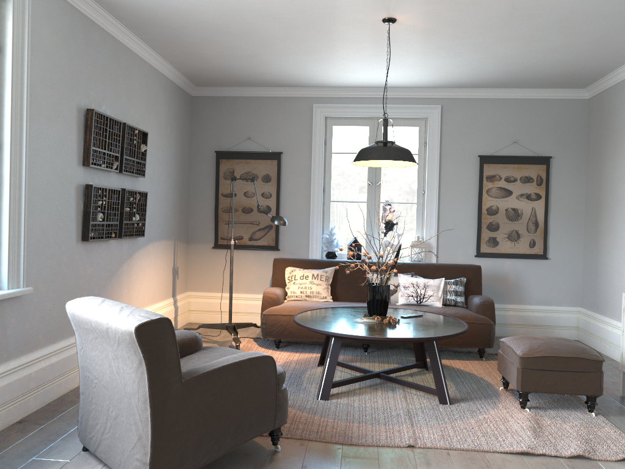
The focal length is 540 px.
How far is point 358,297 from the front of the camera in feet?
18.1

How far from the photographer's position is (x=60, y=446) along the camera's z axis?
2.84 m

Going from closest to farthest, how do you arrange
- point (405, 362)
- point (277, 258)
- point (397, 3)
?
point (397, 3) → point (405, 362) → point (277, 258)

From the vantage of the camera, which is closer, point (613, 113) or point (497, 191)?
point (613, 113)

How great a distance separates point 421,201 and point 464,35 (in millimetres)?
2195

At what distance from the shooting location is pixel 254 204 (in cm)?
625

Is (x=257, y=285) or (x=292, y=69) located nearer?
(x=292, y=69)

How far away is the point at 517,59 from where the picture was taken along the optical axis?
16.1 ft

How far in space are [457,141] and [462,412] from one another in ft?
11.3

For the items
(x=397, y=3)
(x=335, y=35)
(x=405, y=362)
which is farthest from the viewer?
(x=405, y=362)

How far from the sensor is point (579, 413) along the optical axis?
3531 mm

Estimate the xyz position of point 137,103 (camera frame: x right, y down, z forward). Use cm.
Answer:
(-156, -114, 482)

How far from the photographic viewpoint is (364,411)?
3.46 m

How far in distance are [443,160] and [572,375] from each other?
10.3 feet

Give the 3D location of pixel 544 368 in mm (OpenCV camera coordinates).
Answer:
(1491, 885, 3483)

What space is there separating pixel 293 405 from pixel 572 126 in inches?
176

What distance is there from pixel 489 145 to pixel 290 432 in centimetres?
420

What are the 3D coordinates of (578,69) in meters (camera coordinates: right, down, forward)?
(2.54, -1.54, 5.16)

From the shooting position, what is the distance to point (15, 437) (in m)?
2.93

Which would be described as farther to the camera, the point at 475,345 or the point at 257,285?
the point at 257,285

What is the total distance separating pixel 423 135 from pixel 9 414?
4781 millimetres

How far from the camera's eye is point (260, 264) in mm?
6291

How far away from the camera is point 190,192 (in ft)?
20.8
